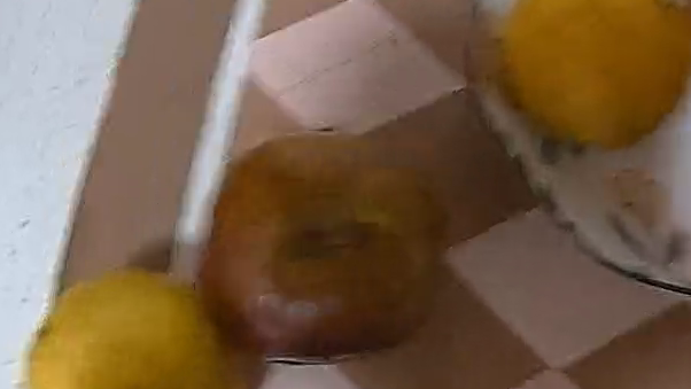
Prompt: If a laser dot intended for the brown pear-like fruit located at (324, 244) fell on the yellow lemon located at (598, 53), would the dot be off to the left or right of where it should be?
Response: Right.

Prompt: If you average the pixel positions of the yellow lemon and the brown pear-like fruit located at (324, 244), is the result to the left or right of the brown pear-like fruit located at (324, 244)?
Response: Right.

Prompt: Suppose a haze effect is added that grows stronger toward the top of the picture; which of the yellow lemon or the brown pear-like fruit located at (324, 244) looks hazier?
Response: The yellow lemon.

